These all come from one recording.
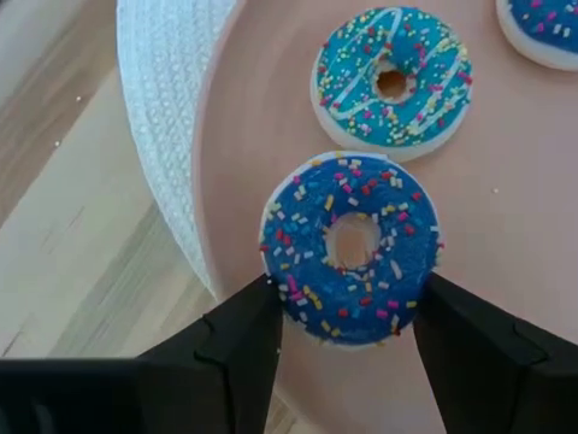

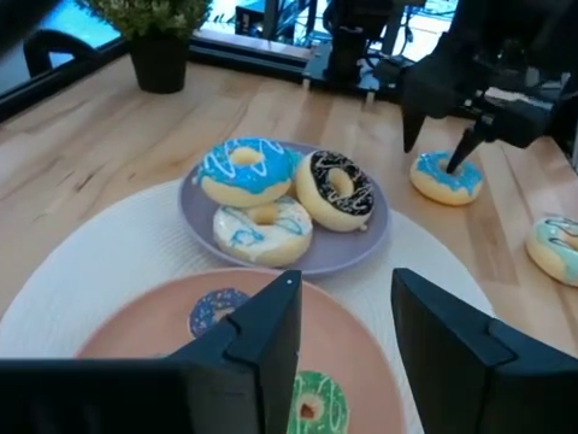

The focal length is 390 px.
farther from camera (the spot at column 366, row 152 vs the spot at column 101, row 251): The spot at column 366, row 152
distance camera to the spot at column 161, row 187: 0.40 metres
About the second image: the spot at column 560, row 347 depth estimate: 0.30 metres
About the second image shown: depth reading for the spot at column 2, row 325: 0.27 metres
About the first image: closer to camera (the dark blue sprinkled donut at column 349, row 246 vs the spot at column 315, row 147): The dark blue sprinkled donut at column 349, row 246
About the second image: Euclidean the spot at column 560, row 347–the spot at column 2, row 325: 0.41 metres
